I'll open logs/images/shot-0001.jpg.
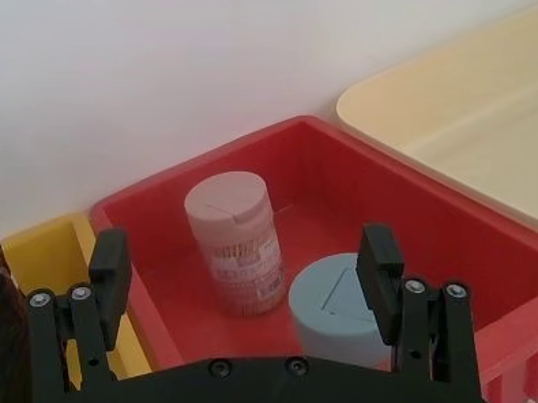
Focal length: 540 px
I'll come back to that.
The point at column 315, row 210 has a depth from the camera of 42.8 cm.
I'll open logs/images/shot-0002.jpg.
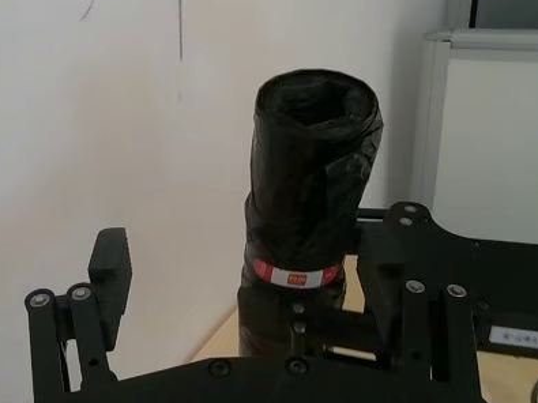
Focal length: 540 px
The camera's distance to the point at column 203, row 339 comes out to 45.4 cm.
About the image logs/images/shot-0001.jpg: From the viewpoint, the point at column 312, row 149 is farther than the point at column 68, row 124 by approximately 7.9 cm.
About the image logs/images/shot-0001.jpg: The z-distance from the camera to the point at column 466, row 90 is 48.6 cm.
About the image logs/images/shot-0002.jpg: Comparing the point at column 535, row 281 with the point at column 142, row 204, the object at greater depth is the point at column 142, row 204.
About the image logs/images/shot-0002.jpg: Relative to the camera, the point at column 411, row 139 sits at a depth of 81.1 cm.
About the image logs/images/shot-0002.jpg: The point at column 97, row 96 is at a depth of 29.0 cm.
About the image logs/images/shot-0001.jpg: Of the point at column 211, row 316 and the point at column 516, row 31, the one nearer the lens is the point at column 211, row 316.
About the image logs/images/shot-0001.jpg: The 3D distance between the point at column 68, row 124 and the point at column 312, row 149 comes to 18.0 cm.
